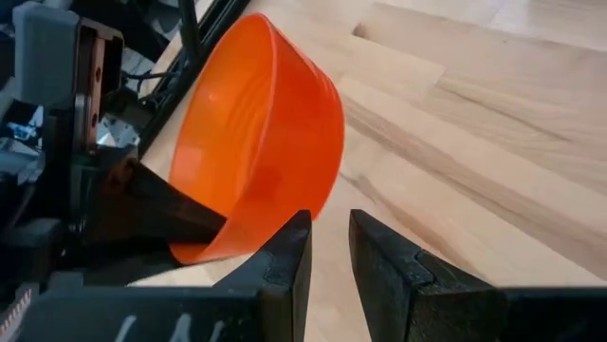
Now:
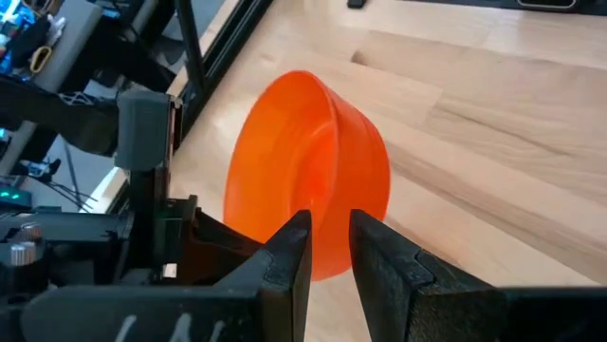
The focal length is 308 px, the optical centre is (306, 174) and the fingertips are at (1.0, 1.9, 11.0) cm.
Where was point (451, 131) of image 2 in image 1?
[451, 111]
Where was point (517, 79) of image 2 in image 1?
[521, 60]
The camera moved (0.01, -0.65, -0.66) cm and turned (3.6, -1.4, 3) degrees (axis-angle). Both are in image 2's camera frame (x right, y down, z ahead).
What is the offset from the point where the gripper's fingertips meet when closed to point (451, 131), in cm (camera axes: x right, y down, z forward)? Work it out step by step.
Same point in image 1: (451, 111)
Lens distortion: small
With the camera's turn undone = (451, 111) rotated by (-3.6, 1.4, -3) degrees = (456, 123)
Disparity in y = 123 - 131 = -8 px, too small to triangulate
Depth by eye: about 27.3 cm
Right of the camera = (x - centre x) * depth / focal length = (451 - 306) * 27.3 / 308 = 12.9 cm
Down from the camera = (y - centre y) * depth / focal length = (131 - 174) * 27.3 / 308 = -3.8 cm
From the fingertips = (right, down, depth) - fingertips = (12.9, -3.8, 27.3) - (1.0, 1.9, 11.0) = (11.9, -5.7, 16.3) cm
Is that point where the fingertips would close? no
